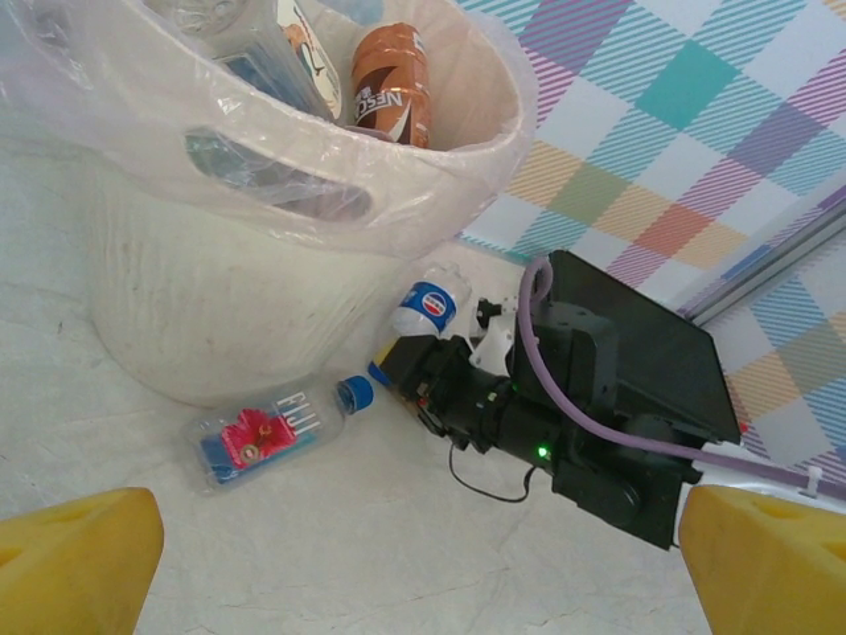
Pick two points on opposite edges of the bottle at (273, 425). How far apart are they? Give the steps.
Actual span ≈ 15.0 cm
Opposite edges: (199, 457), (369, 385)
Span in pixels = √((369 - 199)² + (457 - 385)²) = 185 px
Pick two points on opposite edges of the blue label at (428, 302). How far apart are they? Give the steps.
Actual span ≈ 5.2 cm
Opposite edges: (411, 291), (452, 317)
Span in pixels = √((452 - 411)² + (317 - 291)²) = 49 px
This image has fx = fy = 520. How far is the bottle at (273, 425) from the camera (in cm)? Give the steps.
Depth = focal length × actual span / span in pixels = 520 × 15.0 / 185 = 42.2 cm
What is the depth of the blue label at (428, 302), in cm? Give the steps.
Depth = focal length × actual span / span in pixels = 520 × 5.2 / 49 = 55.2 cm
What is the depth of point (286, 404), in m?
0.41
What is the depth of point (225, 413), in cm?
43.0
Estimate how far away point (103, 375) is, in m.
0.41
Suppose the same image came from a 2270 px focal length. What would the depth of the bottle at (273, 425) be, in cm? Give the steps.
Depth = focal length × actual span / span in pixels = 2270 × 15.0 / 185 = 184.1 cm
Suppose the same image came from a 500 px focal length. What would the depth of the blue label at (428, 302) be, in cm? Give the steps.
Depth = focal length × actual span / span in pixels = 500 × 5.2 / 49 = 53.1 cm
